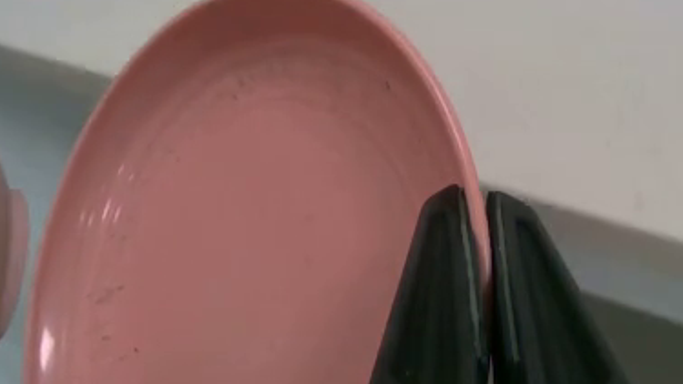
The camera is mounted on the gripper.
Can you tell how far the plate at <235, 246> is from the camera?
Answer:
0.18m
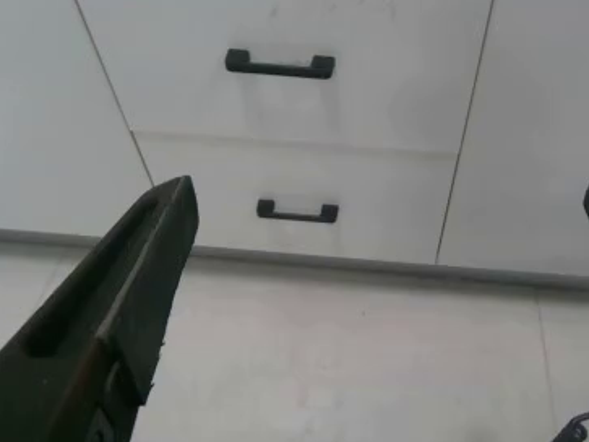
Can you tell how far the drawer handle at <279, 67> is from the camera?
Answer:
0.48m
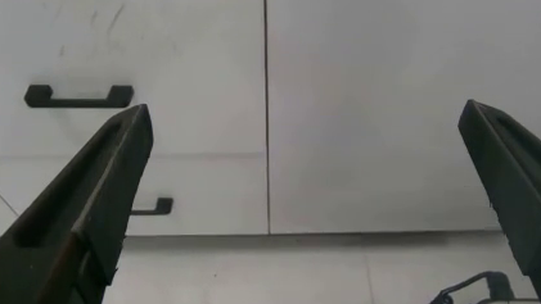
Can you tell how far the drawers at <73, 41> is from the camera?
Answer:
0.37m
